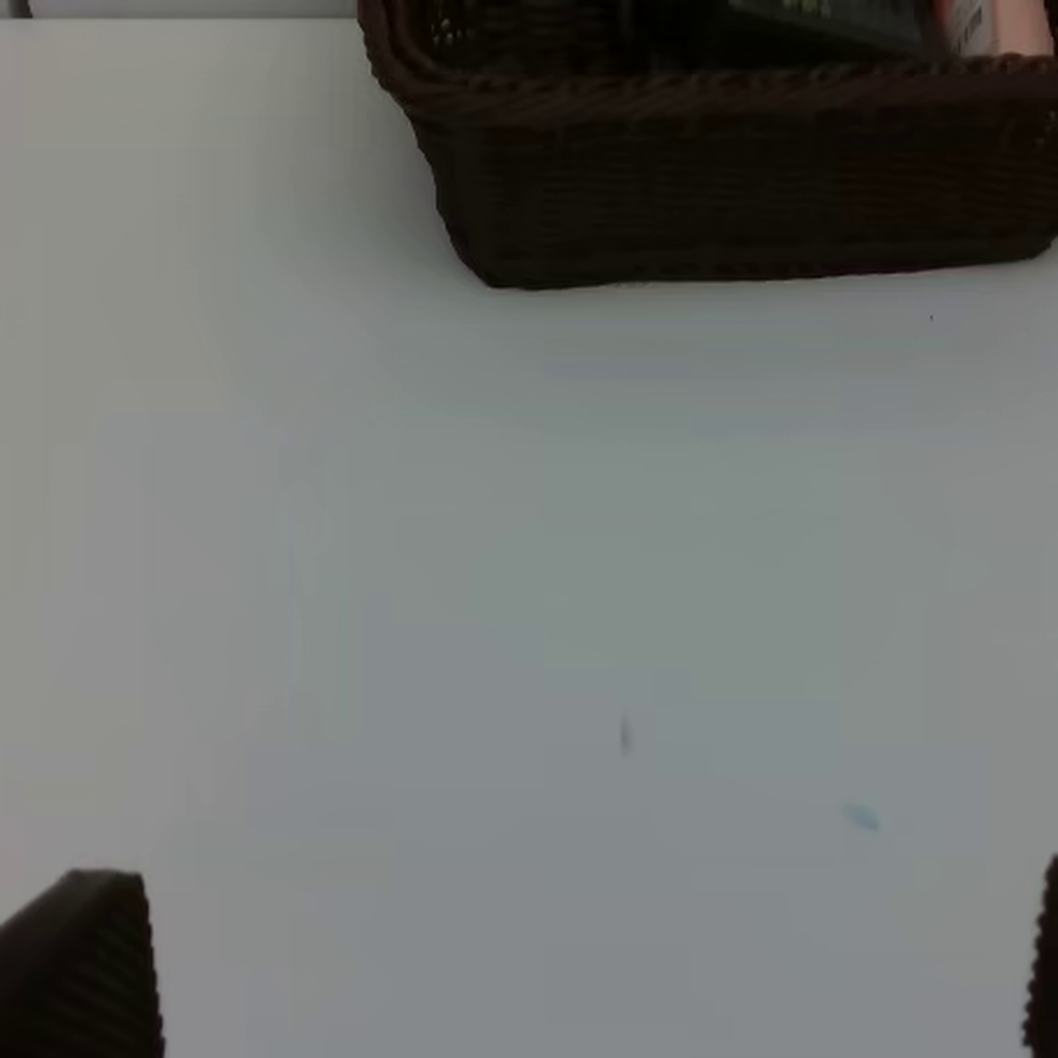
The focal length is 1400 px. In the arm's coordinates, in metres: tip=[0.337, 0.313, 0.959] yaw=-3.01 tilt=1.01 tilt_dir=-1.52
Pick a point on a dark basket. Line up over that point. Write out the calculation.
Dark basket: at (776, 186)
Going straight down, the gripper lands: below the image
Error right in the image ≈ 0.103 m
Error up in the image ≈ 0.349 m
Image right, in the arm's axes = (cos(yaw), sin(yaw)) = (cos(-3.01), sin(-3.01)) = (-0.991, -0.131)
Image up, in the arm's axes = (-sin(yaw), cos(yaw)) = (0.131, -0.991)
Move = error right × image right + error up × image up = 0.103 × (-0.991, -0.131) + 0.349 × (0.131, -0.991) = (-0.056, -0.359) m
New position = tip + move = (0.337, 0.313) + (-0.056, -0.359) = (0.281, -0.046) m
Distance to move = √((-0.056)² + (-0.359)²) = 0.363 m
Lined up to begin with (within 0.02 m)? 0.363 ≥ 0.02, so no
